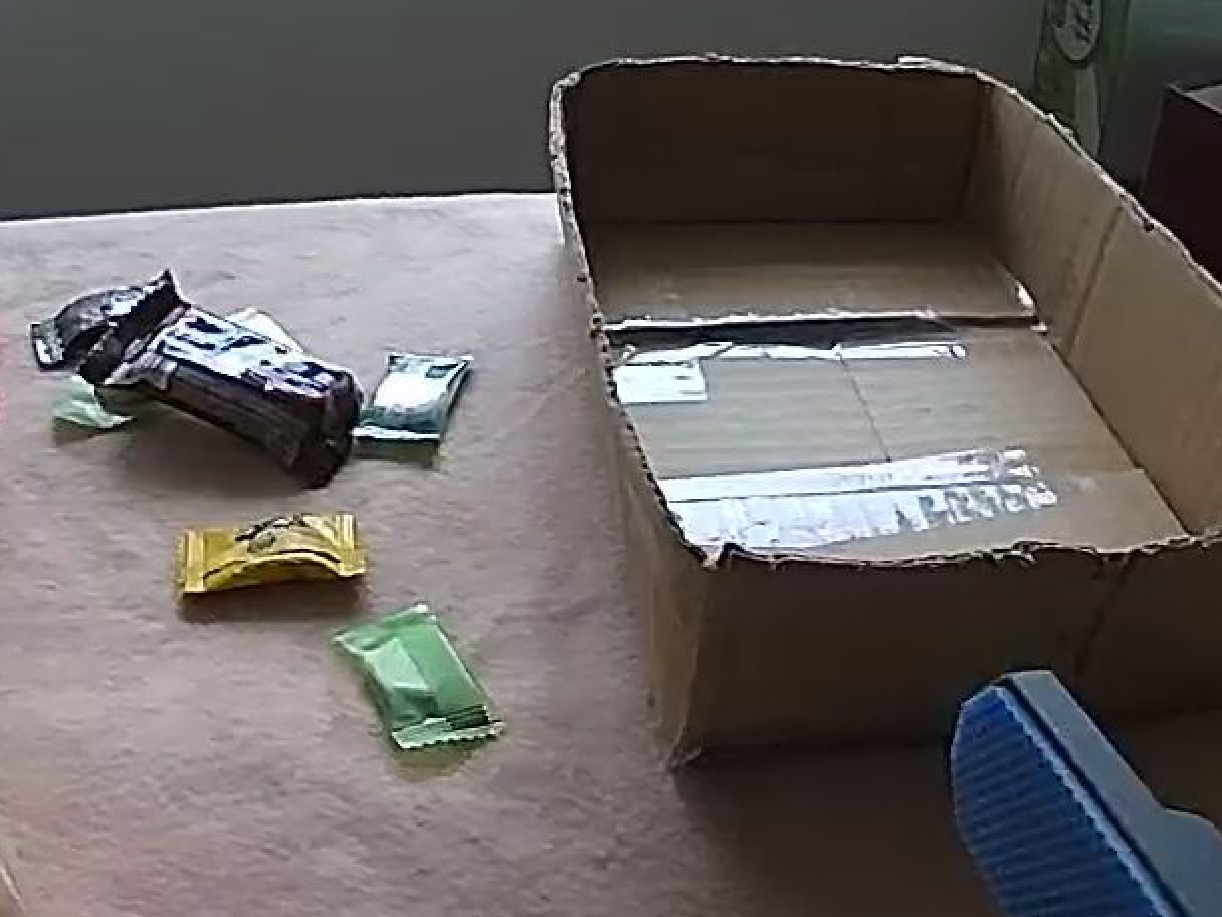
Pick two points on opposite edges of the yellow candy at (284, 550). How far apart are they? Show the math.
Real span: about 4.8 cm
Opposite edges: (177, 563), (360, 542)
Span in pixels = sqrt((360 - 177)^2 + (563 - 542)^2) = 184 px
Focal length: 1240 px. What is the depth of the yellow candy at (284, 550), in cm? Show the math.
Depth = focal length * real span / span in pixels = 1240 * 4.8 / 184 = 32.3 cm
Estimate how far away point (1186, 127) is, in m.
0.738
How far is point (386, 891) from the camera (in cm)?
22.6
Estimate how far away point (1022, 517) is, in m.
0.303
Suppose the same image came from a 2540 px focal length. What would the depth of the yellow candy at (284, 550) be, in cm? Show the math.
Depth = focal length * real span / span in pixels = 2540 * 4.8 / 184 = 66.3 cm
